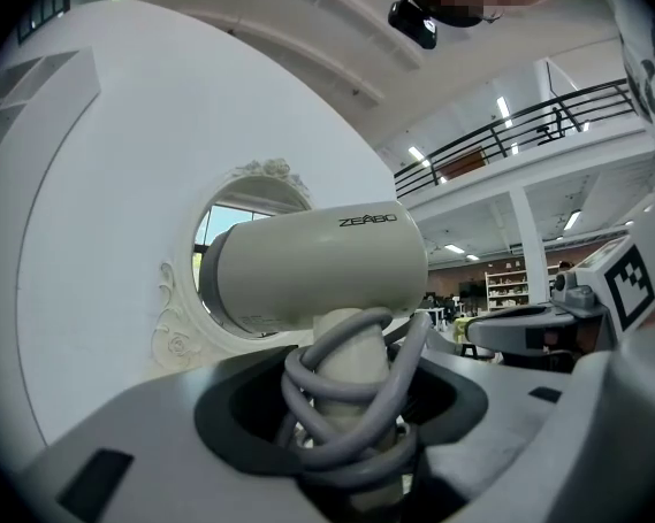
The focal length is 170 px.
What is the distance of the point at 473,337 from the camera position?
0.133 meters

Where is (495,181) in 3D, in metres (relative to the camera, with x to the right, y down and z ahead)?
(2.351, -1.165, 1.695)

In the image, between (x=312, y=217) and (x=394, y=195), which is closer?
(x=312, y=217)

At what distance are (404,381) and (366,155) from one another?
1312 millimetres

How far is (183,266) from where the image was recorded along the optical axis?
43.1cm

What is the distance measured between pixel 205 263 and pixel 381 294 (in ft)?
0.377

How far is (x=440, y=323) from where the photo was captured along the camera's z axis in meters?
4.453

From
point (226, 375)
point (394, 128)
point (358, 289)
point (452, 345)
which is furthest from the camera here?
point (394, 128)

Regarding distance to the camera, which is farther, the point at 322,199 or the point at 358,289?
the point at 322,199

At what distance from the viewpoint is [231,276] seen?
10.1 centimetres

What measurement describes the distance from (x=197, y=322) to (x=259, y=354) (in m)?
0.493

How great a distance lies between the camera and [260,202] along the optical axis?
63.4cm

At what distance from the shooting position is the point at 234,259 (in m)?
0.102

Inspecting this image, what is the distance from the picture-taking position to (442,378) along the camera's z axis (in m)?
0.056

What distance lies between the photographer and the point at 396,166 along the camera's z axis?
4.643 meters

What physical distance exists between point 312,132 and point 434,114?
4.446m

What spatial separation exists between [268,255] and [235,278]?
0.026m

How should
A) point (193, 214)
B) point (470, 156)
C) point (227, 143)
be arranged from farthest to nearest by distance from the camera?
point (470, 156)
point (227, 143)
point (193, 214)

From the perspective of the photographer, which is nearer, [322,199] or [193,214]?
[193,214]

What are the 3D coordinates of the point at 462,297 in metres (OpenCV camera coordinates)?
(4.784, 1.291, 5.116)

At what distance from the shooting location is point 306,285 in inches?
3.75

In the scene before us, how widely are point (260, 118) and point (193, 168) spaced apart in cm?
39.8

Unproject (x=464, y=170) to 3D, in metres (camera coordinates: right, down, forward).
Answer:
(2.299, -1.574, 2.250)
